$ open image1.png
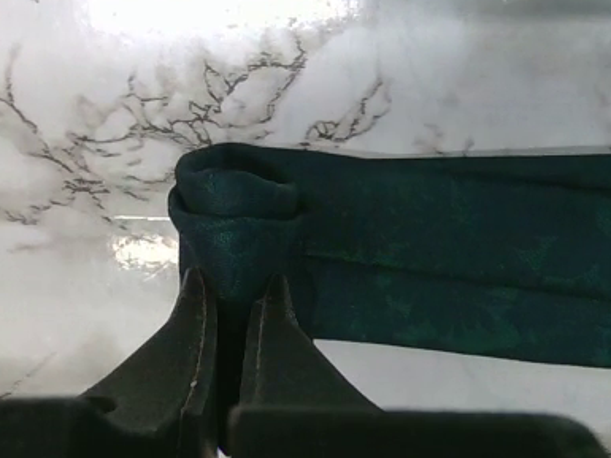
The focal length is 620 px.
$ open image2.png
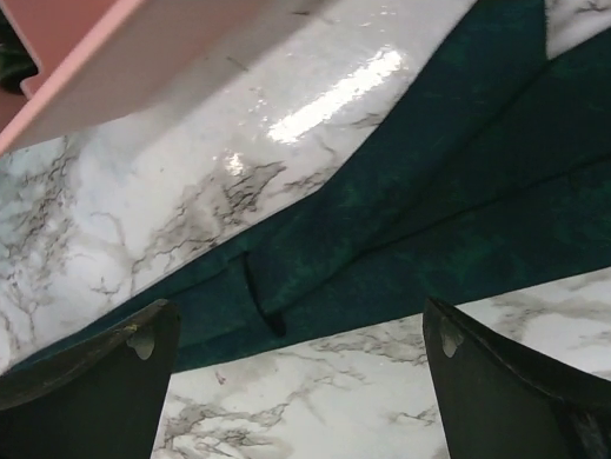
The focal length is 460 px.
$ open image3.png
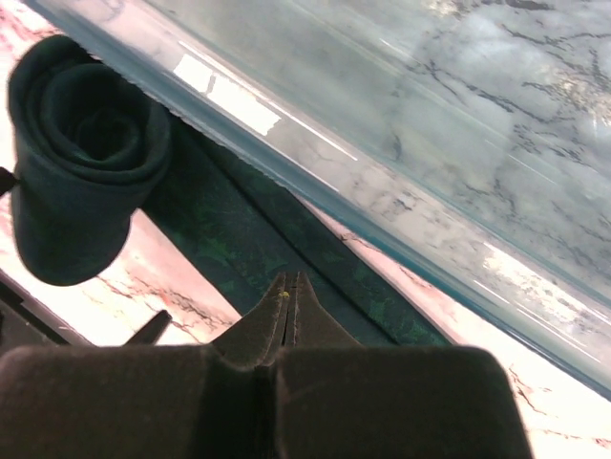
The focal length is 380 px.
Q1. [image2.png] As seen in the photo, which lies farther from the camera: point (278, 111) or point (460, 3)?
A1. Point (278, 111) lies farther out.

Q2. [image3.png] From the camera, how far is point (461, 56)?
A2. 4.9 inches, roughly.

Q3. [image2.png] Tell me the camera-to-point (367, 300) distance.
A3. I'd say 8.5 inches.

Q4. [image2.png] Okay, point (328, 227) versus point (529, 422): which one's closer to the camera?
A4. That's point (529, 422).

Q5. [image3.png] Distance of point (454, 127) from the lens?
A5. I'd estimate 5.2 inches.

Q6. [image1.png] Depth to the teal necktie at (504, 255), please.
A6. The teal necktie at (504, 255) sits about 7.1 inches away.

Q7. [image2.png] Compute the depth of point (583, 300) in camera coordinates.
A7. About 7.1 inches from the camera.

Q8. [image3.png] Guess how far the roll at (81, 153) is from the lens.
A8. Close to 4.9 inches.

